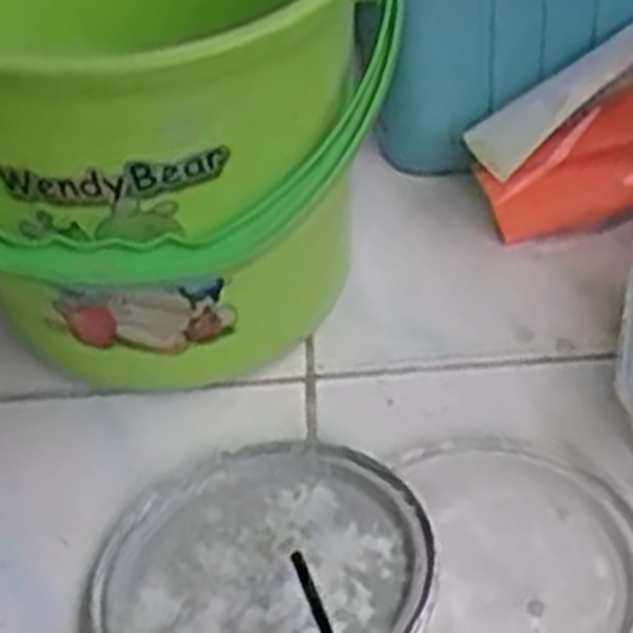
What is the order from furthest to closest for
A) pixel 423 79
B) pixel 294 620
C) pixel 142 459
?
pixel 423 79 > pixel 142 459 > pixel 294 620

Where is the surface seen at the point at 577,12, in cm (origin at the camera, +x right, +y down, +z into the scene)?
(18.5, -21.5, 88.9)

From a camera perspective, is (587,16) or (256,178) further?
(587,16)

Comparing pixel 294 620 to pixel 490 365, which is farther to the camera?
pixel 490 365

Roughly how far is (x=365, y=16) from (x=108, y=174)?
0.17 m

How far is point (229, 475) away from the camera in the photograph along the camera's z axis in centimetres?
72.8

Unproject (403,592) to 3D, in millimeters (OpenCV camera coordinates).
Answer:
(44, 139, 650)

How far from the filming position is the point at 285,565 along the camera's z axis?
664 mm

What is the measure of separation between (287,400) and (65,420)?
0.14 metres

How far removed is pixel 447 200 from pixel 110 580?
391 millimetres

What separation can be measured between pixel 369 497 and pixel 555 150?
0.29 m

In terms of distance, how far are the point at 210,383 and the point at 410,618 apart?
0.24 m

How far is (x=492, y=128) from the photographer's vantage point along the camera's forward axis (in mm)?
883

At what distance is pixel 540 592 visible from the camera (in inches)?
25.80

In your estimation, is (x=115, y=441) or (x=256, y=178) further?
(x=115, y=441)

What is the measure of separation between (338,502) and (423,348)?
0.14 meters

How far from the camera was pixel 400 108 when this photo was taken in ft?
3.28

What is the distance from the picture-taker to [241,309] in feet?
2.47

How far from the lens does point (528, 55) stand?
92.6 centimetres

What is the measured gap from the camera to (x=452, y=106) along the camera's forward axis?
95.1 centimetres

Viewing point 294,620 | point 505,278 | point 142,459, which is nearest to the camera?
point 294,620

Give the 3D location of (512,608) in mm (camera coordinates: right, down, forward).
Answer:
(99, 147, 651)

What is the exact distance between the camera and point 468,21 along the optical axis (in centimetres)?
95.5
